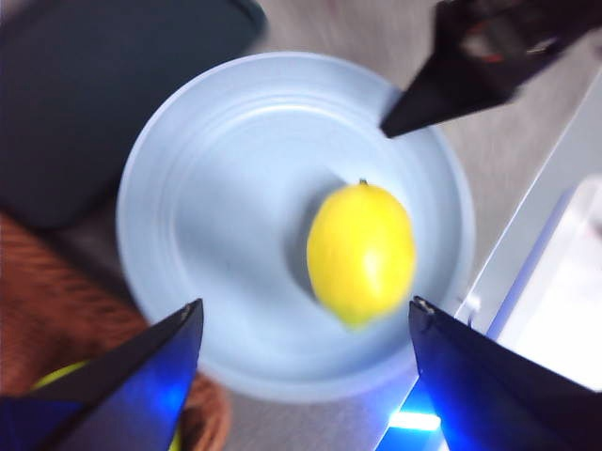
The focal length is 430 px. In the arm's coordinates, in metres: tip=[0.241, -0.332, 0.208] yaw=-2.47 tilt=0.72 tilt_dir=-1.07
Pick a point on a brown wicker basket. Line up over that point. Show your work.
Brown wicker basket: pixel (59, 319)
Going straight down, the gripper lands at: (271, 353)
Error right in the picture ≈ -0.140 m
Error up in the picture ≈ 0.020 m
Picture right, in the arm's axes = (cos(yaw), sin(yaw)) = (cos(-2.47), sin(-2.47)) = (-0.783, -0.622)
Picture up, in the arm's axes = (-sin(yaw), cos(yaw)) = (0.622, -0.783)
Move = error right * picture right + error up * picture up = -0.140 * (-0.783, -0.622) + 0.020 * (0.622, -0.783) = (0.122, 0.071) m
Target = tip + move = (0.241, -0.332) + (0.122, 0.071) = (0.363, -0.261) m
Distance to move = sqrt(0.122^2 + 0.071^2) = 0.141 m
Lined up before moving (within 0.02 m)? 0.141 >= 0.02, so no
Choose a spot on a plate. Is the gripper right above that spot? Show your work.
Plate: pixel (235, 163)
Going straight down, the gripper lands at: (271, 353)
Error right in the picture ≈ -0.031 m
Error up in the picture ≈ 0.120 m
Picture right, in the arm's axes = (cos(yaw), sin(yaw)) = (cos(-2.47), sin(-2.47)) = (-0.783, -0.622)
Picture up, in the arm's axes = (-sin(yaw), cos(yaw)) = (0.622, -0.783)
Move = error right * picture right + error up * picture up = -0.031 * (-0.783, -0.622) + 0.120 * (0.622, -0.783) = (0.099, -0.075) m
Target = tip + move = (0.241, -0.332) + (0.099, -0.075) = (0.340, -0.407) m
Distance to move = sqrt(0.099^2 + (-0.075)^2) = 0.124 m
Lined up (within 0.02 m)? 0.124 >= 0.02, so no
